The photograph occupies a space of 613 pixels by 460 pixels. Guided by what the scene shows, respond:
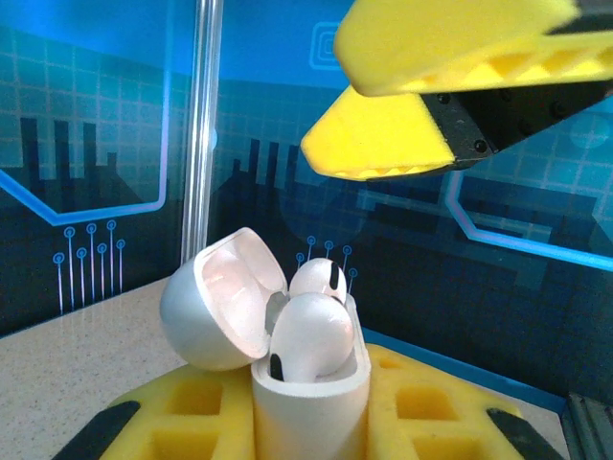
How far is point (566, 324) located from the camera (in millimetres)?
540

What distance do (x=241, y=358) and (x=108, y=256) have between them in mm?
681

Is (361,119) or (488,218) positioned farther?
(488,218)

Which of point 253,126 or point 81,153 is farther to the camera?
point 253,126

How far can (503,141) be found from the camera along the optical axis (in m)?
0.153

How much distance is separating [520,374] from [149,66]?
795mm

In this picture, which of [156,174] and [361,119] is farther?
[156,174]

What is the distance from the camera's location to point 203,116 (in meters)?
0.744

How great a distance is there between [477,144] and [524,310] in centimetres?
50.4

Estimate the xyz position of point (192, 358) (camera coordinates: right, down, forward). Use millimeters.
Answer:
(-22, 24, 70)

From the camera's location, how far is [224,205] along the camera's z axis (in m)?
0.787

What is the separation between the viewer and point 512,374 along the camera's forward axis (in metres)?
0.585

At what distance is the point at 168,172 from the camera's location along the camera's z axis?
732 mm

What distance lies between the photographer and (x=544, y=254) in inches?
21.22

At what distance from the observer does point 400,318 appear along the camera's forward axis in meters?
0.654

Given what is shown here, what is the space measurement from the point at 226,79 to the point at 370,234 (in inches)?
16.29

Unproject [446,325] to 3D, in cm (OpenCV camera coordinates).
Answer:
(23.4, 16.0, 61.9)

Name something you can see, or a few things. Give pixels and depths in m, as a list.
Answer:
- charging case [308,414]: 0.063 m
